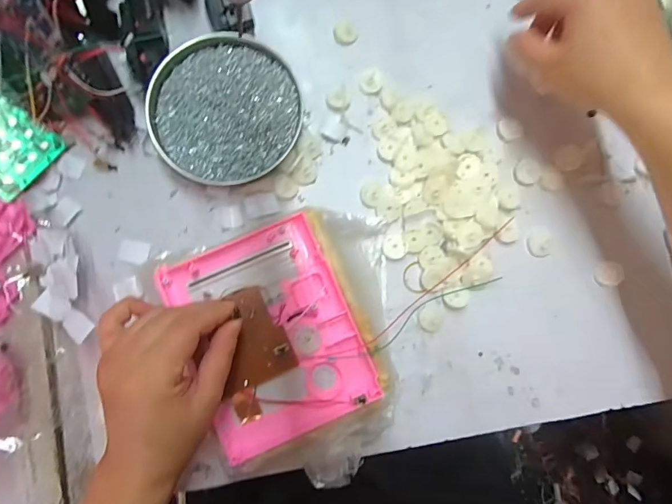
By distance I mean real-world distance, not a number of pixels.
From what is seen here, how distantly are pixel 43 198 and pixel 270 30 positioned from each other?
0.854 feet

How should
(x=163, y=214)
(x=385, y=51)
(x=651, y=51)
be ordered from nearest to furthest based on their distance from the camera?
(x=651, y=51) → (x=163, y=214) → (x=385, y=51)

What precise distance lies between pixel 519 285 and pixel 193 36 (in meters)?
0.378

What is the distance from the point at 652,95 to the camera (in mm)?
277

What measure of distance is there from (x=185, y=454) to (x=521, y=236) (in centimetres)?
33.4

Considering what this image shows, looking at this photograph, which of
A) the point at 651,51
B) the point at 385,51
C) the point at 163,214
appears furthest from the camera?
the point at 385,51

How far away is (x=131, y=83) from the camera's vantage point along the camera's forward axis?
1.174 ft

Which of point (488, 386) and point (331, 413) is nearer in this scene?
point (331, 413)

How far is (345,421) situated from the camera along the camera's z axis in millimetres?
327

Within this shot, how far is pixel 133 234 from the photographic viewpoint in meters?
0.359

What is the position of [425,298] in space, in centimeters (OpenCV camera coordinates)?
(7.9, 4.2, 37.0)

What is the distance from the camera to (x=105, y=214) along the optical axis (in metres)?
0.357

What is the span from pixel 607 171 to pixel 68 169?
499 millimetres

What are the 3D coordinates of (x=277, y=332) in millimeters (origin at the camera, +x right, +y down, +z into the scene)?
(-48, 65, 328)

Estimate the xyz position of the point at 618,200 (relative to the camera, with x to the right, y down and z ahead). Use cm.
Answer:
(26.1, -4.9, 39.9)

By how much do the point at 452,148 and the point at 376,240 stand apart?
111mm

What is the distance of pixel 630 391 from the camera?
386 mm

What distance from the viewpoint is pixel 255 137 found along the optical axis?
14.49 inches

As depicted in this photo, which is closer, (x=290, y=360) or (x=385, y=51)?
(x=290, y=360)

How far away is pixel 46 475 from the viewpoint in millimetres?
328

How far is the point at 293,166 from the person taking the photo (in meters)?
0.368

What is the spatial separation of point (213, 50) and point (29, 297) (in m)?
0.270
